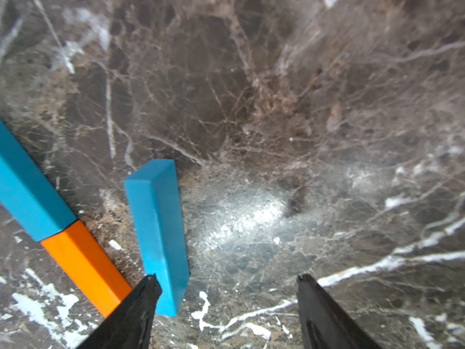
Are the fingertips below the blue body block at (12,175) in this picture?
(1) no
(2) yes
2

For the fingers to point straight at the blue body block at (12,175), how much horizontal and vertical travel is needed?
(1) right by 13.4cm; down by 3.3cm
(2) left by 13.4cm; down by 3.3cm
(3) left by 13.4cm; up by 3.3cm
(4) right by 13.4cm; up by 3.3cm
3

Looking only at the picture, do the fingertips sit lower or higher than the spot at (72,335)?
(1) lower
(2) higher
2

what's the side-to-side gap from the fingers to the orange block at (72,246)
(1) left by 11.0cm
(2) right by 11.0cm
1

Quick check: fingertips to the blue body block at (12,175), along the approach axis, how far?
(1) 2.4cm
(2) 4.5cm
2

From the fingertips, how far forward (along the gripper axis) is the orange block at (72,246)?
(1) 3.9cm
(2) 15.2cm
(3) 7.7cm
1

